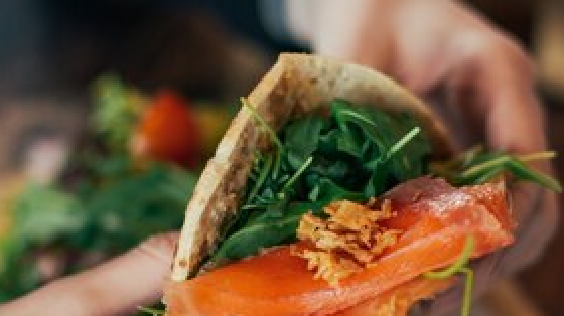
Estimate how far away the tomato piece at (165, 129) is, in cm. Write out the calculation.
Edges: (166, 89), (166, 163)
Real size ≈ 3.5 cm
Size in the image = 163 - 89 = 74 px
Focal length ≈ 1750 px
Depth = focal length × real size / size in the image = 1750 × 3.5 / 74 = 82.8 cm
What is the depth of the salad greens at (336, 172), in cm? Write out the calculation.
Edges: (210, 261), (433, 147)
Real size ≈ 8.7 cm
Size in the image = √((433 - 210)² + (261 - 147)²) = 250 px
Depth = focal length × real size / size in the image = 1750 × 8.7 / 250 = 60.9 cm
